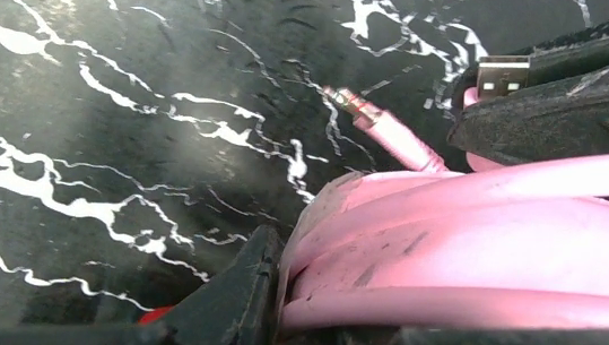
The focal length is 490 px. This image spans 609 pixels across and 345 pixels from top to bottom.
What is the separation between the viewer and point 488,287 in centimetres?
7.7

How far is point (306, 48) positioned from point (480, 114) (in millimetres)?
135

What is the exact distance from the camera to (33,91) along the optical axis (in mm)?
201

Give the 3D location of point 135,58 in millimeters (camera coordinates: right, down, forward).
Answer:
(-74, -50, 214)

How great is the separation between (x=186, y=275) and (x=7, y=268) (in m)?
0.080

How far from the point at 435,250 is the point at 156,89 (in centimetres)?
17.0

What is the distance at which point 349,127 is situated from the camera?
264 mm

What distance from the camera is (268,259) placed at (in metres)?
0.113

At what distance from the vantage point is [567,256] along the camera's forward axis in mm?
79

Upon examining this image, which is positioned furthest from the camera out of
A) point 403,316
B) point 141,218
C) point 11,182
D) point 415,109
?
point 415,109

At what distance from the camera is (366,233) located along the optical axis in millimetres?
96

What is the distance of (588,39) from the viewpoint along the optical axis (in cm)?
12.2

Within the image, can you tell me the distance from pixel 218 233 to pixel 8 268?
0.095 metres

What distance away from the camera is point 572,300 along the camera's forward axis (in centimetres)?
7.3

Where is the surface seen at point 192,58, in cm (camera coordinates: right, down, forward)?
(-5.1, -5.2, 22.3)

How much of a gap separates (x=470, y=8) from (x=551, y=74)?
171 mm

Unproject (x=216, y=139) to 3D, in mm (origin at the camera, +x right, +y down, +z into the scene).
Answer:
(-43, -16, 236)

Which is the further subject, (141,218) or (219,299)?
(141,218)

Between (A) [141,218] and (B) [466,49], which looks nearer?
(A) [141,218]

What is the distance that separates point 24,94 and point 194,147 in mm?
74

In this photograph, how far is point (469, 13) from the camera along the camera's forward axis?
0.278 meters

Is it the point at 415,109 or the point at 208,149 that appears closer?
the point at 208,149

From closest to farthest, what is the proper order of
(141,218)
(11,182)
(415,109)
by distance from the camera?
(11,182) < (141,218) < (415,109)
